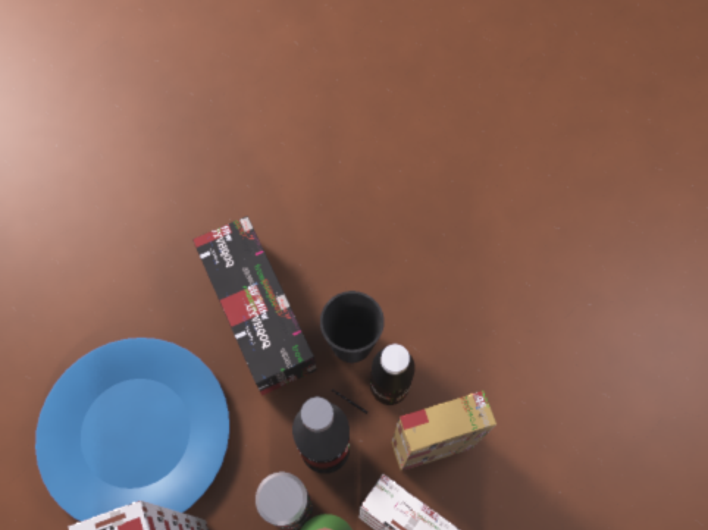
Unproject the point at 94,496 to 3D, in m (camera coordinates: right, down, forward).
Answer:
(-0.306, 0.274, 0.901)

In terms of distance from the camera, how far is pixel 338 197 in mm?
1056

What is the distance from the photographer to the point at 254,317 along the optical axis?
3.024 feet

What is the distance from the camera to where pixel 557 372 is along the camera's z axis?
96.8 cm

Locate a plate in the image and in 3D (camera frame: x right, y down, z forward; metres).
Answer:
(132,429), at (-0.270, 0.201, 0.936)

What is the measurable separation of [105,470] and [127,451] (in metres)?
0.033

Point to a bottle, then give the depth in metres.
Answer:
(322, 435), 0.746 metres

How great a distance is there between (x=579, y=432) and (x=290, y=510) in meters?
0.379

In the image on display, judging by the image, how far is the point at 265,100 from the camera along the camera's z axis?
1.113 meters

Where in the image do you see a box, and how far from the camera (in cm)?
(442, 430), 76.8 cm

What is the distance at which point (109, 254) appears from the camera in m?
1.025

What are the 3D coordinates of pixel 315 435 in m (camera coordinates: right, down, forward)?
(-0.038, 0.166, 0.746)

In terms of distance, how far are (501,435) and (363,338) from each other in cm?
20.7

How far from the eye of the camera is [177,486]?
90.5 cm

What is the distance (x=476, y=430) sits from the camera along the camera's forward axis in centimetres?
77.1

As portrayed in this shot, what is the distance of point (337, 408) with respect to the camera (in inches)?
31.57

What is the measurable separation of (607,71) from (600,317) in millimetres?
378
